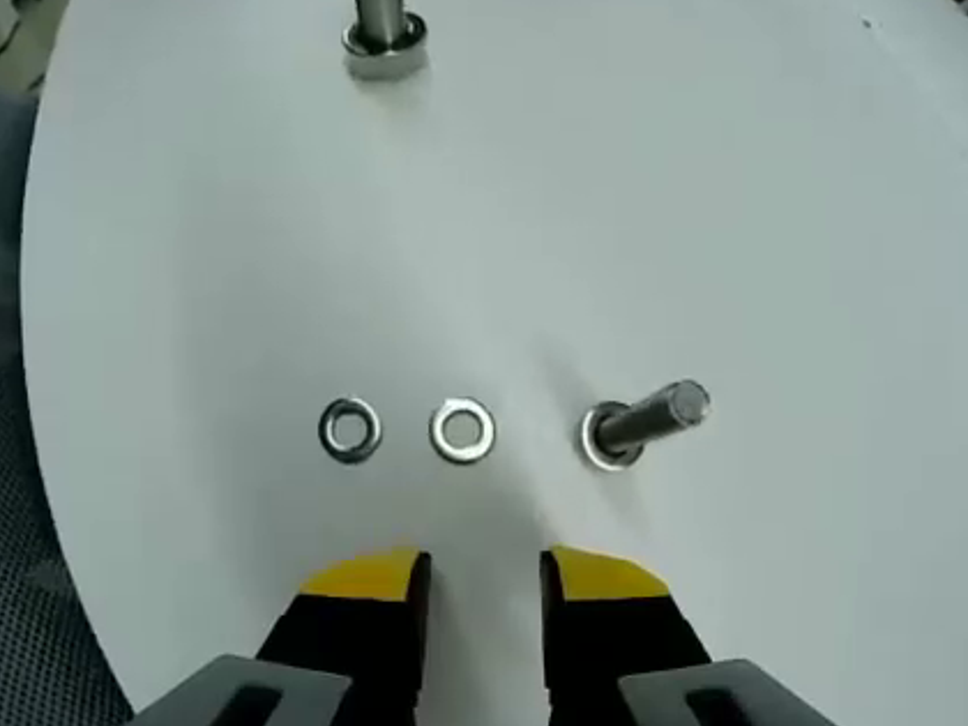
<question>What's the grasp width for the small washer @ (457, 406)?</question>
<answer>1.9 cm</answer>
